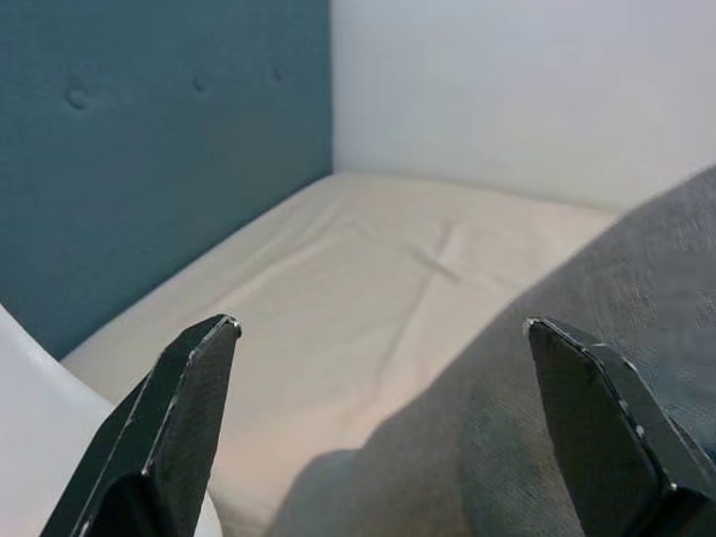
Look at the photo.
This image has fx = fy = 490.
What's the straight distance from point column 287, row 478 over to point column 652, row 411 (inches)? Format: JSON
=> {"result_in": 16.5}
I'm wondering how far point column 285, row 393 is from point column 78, row 400. Report lengths in inches. Format: JSON
=> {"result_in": 8.2}
Please tell me the depth of point column 285, row 393 as seen from the camera. Report lengths in inches. Format: JSON
=> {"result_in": 21.2}
From the camera, how far is point column 78, row 400 (inches)? Format: JSON
=> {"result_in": 19.1}
Looking at this photo, is point column 287, row 478 farther from the camera than point column 652, row 411? Format: JSON
=> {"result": true}
Estimate how far from the lens point column 386, row 341 is. Report lengths in inches. Format: JSON
=> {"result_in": 24.3}
dist point column 19, row 172 to point column 386, row 341 (inches)? Format: JSON
=> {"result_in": 17.9}
Estimate how far from the lens point column 19, row 172 is. Report lengths in inches. Format: JSON
=> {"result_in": 20.4}
